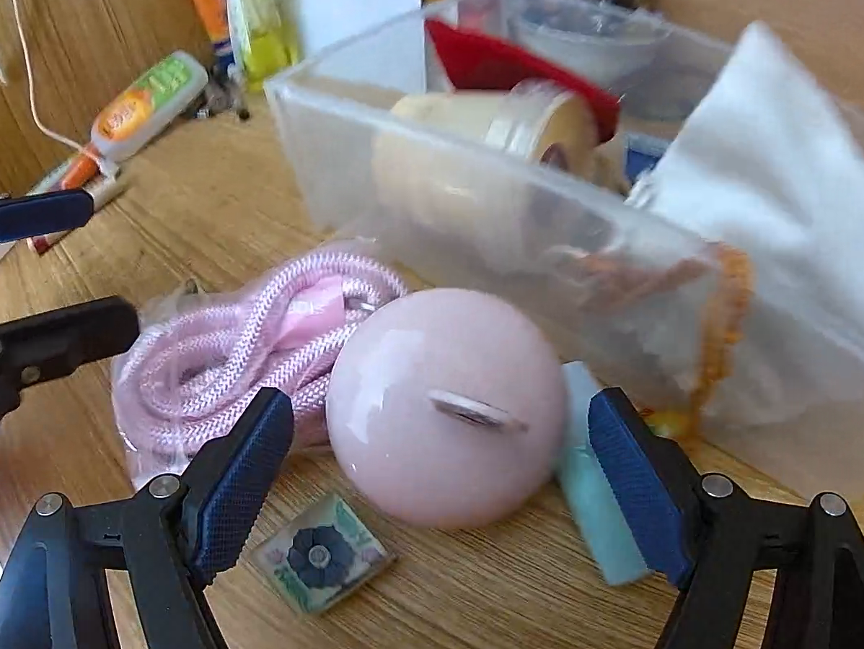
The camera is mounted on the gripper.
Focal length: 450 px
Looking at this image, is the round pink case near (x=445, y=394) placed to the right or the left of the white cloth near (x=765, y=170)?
Left.

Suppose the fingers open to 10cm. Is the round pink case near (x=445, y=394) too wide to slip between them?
No.

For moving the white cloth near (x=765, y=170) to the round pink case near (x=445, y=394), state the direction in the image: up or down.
Down.

